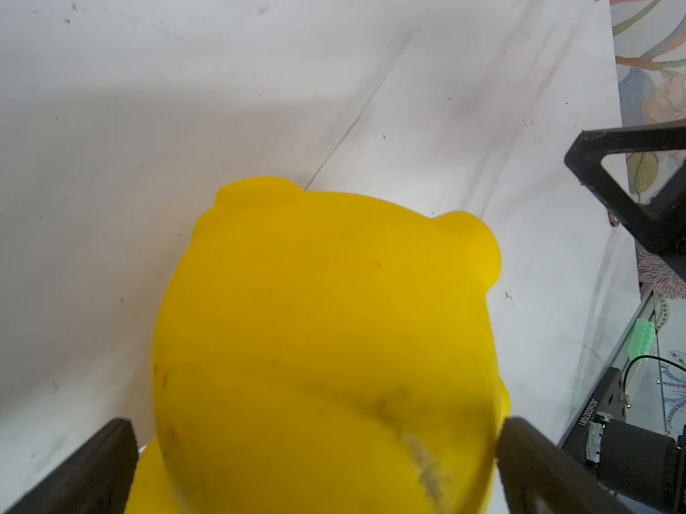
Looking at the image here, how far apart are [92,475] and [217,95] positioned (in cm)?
12.4

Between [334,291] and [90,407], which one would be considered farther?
[90,407]

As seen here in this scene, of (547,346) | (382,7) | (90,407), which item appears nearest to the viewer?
(90,407)

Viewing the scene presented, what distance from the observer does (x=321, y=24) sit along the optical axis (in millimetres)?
180

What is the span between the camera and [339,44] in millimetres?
188

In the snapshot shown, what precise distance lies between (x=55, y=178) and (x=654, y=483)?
1.586 feet

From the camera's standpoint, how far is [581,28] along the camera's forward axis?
0.41 meters

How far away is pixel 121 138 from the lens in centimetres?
12.4

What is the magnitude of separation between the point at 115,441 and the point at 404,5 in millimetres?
244

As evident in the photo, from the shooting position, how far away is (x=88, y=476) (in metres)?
0.08

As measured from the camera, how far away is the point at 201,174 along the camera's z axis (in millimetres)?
143

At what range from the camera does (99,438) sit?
0.273 feet

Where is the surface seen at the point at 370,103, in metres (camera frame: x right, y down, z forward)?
(0.014, -0.079, 0.204)

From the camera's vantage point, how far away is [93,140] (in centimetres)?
11.9

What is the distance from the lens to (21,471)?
0.371 ft

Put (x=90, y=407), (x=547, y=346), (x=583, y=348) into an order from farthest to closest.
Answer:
(x=583, y=348) → (x=547, y=346) → (x=90, y=407)

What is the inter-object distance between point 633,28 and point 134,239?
67.3 centimetres

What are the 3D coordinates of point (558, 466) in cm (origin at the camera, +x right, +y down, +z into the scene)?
(4.3, 3.9, 8.3)

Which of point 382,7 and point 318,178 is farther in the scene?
point 382,7

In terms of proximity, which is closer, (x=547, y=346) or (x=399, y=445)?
(x=399, y=445)

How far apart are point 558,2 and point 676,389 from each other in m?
0.60

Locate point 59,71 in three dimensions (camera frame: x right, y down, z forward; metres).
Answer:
(-0.091, -0.056, 0.111)

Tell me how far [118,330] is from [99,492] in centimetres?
5.9
